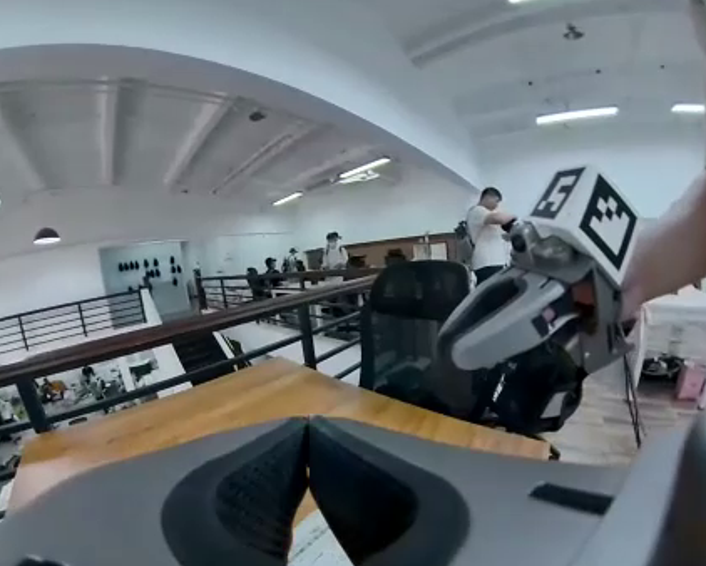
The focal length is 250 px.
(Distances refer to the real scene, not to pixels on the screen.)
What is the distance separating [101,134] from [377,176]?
5.393m

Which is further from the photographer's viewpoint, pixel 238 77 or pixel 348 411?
pixel 238 77

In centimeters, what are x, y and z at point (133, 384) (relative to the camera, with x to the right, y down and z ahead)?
(-527.5, 246.7, 439.7)

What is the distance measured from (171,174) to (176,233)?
1453mm

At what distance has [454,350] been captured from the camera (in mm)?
192

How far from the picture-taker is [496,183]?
15.831 feet

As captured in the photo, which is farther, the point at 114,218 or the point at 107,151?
the point at 114,218

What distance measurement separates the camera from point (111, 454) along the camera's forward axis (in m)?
0.370

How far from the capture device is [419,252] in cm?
572.2

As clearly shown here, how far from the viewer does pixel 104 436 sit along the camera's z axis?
0.425 m

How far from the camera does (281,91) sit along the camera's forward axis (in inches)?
47.47

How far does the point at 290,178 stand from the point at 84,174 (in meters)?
4.746

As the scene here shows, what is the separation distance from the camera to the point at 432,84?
122.43 inches

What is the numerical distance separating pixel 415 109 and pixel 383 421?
3149 millimetres

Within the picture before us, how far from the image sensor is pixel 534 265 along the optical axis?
0.203 meters

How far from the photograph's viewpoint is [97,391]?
453.6 cm

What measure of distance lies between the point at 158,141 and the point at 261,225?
342.2 centimetres

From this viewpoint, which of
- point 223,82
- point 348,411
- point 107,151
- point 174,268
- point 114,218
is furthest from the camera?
point 174,268

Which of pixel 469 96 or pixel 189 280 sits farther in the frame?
pixel 189 280

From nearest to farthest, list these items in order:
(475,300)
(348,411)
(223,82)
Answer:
(475,300), (348,411), (223,82)

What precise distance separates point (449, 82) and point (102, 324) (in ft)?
26.701

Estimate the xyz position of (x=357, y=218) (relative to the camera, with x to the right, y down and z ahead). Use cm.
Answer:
(12.7, -165.4, 642.5)

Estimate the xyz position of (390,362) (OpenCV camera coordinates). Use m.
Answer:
(0.135, 0.273, 0.852)
